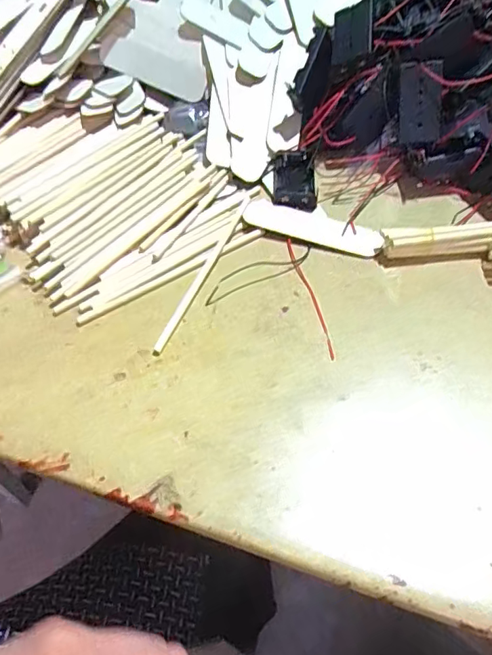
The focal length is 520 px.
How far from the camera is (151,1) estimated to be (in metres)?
0.472

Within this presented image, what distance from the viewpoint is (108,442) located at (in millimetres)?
286

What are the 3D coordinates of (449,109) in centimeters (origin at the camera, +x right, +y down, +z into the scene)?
(15.8, -16.9, 40.0)

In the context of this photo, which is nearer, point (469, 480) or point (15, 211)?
point (469, 480)

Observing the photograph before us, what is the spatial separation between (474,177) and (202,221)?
213 mm

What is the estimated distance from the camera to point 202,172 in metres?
0.427

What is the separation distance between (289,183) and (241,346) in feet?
0.515

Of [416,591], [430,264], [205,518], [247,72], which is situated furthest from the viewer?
[247,72]

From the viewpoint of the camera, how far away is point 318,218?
0.393 metres

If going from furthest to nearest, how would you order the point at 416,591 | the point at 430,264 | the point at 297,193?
1. the point at 297,193
2. the point at 430,264
3. the point at 416,591

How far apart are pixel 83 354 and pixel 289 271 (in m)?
0.148

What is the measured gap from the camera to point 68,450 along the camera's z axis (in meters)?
0.284

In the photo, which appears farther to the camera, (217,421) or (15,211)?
(15,211)

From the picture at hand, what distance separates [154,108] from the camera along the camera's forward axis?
45.3cm

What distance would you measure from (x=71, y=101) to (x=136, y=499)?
35.9cm

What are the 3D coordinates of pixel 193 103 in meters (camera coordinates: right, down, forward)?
(-0.046, -0.198, 0.456)

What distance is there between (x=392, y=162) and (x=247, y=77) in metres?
0.148

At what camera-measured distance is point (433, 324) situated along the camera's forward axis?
329mm

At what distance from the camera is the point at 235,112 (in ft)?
1.446

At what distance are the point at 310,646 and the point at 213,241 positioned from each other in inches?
28.80

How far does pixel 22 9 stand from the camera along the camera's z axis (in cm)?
48.3

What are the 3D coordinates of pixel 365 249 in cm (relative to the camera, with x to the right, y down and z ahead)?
(8.6, -5.6, 37.1)

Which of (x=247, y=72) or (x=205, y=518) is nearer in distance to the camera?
(x=205, y=518)
